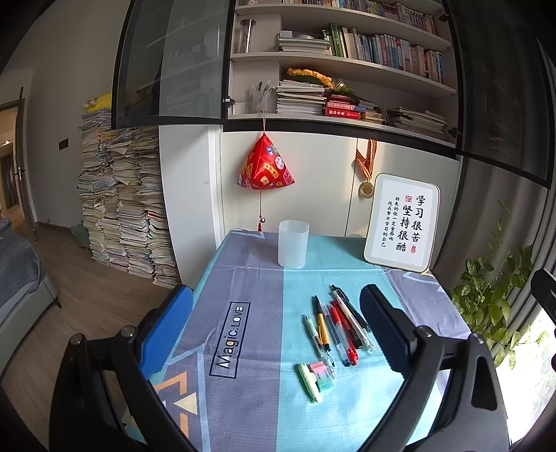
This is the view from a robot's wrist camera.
[request] What is the distance between the camera and pixel (354, 161), in mm?
[reply] The range from the camera to pixel (354, 161) is 742 millimetres.
[request] What depth would a depth sensor at the camera report for pixel (204, 61), in mm?
[reply] The camera sees pixel (204, 61) at a depth of 506 millimetres.
[request] Could you figure out which of pixel (125, 169) and pixel (148, 102) is farther away?
[reply] Of pixel (125, 169) and pixel (148, 102), the more distant from the viewpoint is pixel (125, 169).
